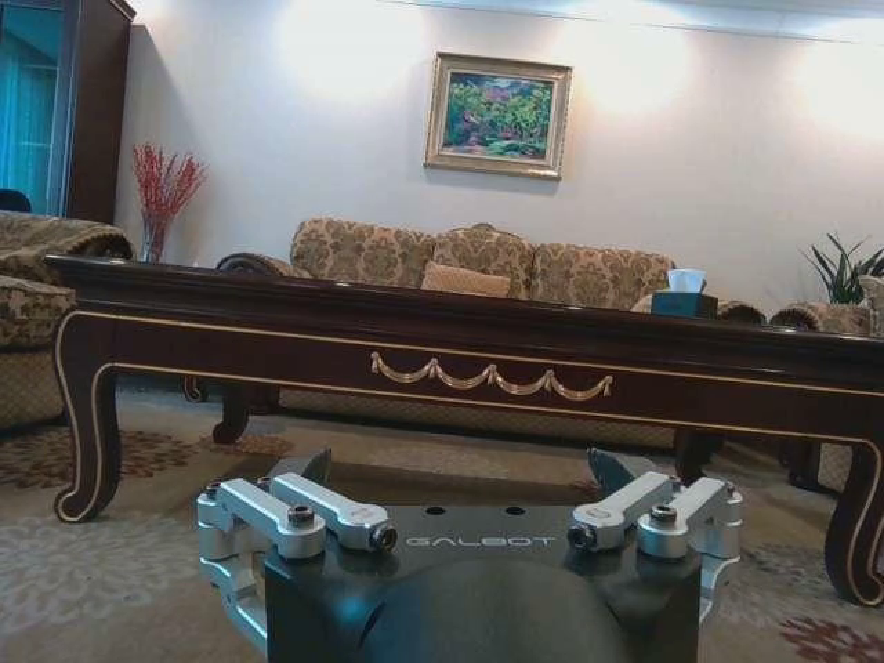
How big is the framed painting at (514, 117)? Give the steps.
Real span ≈ 77.5 cm
Endpoints: (432, 109), (565, 123)
Apparent span = √((565 - 432)² + (123 - 109)²) = 134 px
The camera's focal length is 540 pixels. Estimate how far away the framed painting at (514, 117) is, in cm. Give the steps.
Depth = focal length · real span / apparent span = 540 · 77.5 / 134 = 312.3 cm
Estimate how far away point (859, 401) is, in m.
1.010
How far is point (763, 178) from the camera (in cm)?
309.3
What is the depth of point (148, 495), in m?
1.222
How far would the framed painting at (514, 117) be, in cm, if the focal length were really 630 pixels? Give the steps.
Depth = focal length · real span / apparent span = 630 · 77.5 / 134 = 364.4 cm
